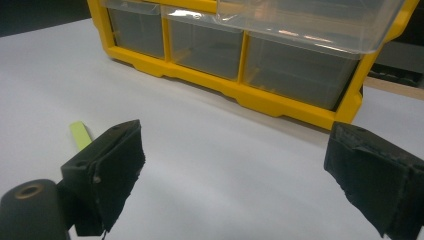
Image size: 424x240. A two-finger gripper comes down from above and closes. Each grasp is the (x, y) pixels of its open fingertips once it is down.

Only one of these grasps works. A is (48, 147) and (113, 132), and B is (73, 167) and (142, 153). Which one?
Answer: A

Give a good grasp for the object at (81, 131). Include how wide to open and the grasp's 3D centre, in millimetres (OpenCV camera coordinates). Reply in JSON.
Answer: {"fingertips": [[63, 144], [99, 131]], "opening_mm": 36, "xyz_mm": [-137, 19, 229]}

